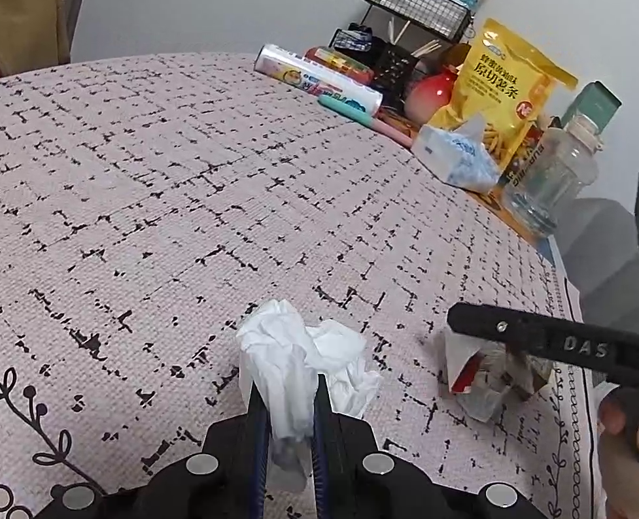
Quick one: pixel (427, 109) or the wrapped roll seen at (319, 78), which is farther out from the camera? pixel (427, 109)
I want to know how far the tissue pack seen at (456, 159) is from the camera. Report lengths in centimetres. 53.2
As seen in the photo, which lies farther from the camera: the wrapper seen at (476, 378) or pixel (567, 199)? pixel (567, 199)
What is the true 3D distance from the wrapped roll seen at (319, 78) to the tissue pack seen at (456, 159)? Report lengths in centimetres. 23.5
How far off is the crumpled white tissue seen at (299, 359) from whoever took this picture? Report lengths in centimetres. 12.0
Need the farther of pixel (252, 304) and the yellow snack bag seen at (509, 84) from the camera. yellow snack bag seen at (509, 84)
